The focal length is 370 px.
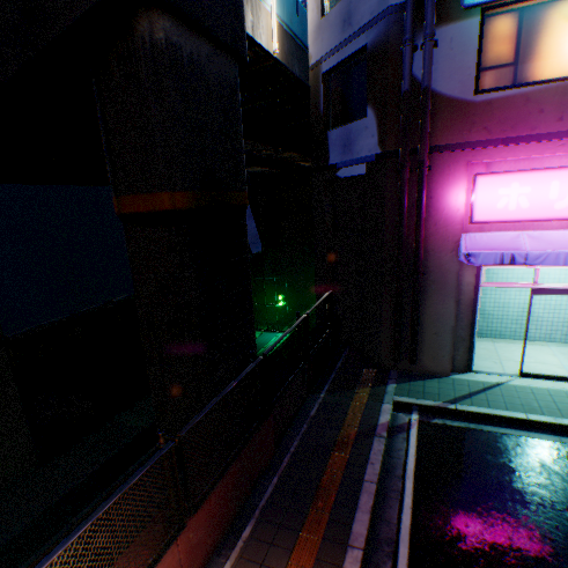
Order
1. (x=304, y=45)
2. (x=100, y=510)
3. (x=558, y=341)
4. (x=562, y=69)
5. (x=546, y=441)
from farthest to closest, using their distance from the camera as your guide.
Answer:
(x=304, y=45) → (x=558, y=341) → (x=562, y=69) → (x=546, y=441) → (x=100, y=510)

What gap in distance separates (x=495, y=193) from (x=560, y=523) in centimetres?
666

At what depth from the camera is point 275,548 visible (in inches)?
198

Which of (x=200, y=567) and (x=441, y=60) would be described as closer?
(x=200, y=567)

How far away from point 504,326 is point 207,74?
11.4 m

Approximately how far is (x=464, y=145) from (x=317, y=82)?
524 centimetres

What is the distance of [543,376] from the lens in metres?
9.73

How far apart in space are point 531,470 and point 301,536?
456cm

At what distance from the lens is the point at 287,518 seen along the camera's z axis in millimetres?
5558

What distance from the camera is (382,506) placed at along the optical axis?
6003 millimetres

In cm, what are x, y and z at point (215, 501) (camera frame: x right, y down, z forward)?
(-97, 310, 497)

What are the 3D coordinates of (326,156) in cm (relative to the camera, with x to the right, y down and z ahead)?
(129, -389, 1198)

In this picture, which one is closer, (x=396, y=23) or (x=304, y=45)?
(x=396, y=23)

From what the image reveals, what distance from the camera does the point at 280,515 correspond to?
18.5ft

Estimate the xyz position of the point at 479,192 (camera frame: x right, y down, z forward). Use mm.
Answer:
(4524, -2077, 9094)

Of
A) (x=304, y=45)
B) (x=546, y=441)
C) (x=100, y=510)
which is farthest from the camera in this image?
(x=304, y=45)

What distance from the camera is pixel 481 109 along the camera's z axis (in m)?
8.71

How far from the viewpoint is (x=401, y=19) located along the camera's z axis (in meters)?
8.90

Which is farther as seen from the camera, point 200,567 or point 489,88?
point 489,88

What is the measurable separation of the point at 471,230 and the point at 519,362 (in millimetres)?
3733

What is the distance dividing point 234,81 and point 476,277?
7.48 metres

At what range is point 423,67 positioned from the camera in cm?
862

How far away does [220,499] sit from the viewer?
5.09 m
